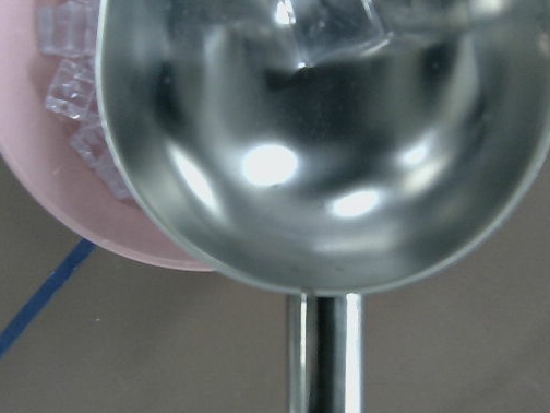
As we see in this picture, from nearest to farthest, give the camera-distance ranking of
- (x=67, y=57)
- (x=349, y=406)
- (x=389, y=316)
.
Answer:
(x=349, y=406), (x=67, y=57), (x=389, y=316)

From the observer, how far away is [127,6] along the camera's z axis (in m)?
0.12

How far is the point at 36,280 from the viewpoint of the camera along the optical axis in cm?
30.2

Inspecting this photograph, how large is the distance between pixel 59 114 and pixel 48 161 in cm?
2.8

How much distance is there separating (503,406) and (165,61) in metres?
0.25

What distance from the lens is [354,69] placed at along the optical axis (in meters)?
0.14

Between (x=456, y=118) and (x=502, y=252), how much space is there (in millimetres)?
165

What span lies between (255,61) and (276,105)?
0.01 metres

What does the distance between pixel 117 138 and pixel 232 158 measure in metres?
0.03

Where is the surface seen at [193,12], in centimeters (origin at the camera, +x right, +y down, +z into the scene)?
(-2.1, -5.0, 13.2)

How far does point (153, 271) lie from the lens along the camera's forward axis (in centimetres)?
29.4

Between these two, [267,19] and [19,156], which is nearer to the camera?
[267,19]

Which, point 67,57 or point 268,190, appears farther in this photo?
point 67,57

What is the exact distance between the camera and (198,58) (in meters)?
0.13

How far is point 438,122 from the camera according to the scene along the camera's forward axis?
13.2cm

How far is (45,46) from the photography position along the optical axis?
0.23 m

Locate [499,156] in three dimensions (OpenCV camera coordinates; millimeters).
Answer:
(56, -12, 126)

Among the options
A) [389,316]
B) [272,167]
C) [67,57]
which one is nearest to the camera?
[272,167]

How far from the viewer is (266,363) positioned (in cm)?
28.4

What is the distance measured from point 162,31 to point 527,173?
0.318ft

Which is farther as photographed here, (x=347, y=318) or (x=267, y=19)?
(x=267, y=19)

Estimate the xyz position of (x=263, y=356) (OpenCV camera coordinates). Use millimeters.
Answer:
(-7, 85, 284)

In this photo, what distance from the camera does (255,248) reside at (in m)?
0.12
